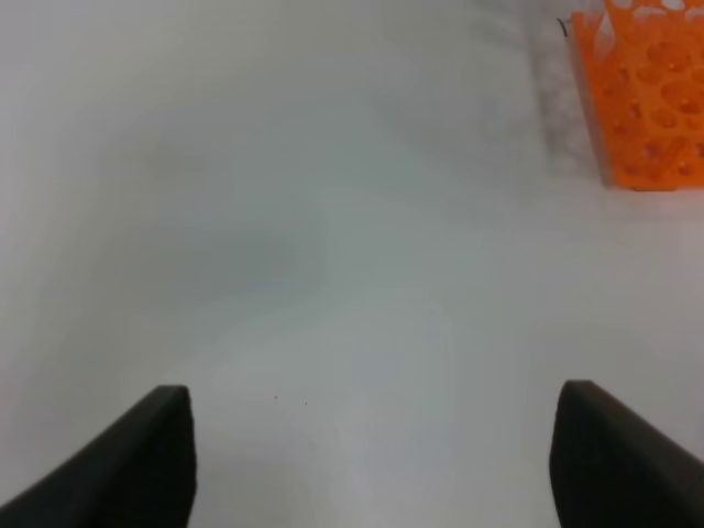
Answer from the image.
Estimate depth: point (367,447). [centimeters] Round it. I'd say 31 centimeters.
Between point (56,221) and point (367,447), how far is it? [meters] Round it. It comes to 0.21 meters.
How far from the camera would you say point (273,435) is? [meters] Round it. That's 0.31 meters.
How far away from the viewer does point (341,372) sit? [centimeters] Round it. Roughly 33 centimeters from the viewpoint.
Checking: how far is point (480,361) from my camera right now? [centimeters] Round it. It's about 33 centimeters away.
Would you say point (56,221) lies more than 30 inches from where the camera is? nope
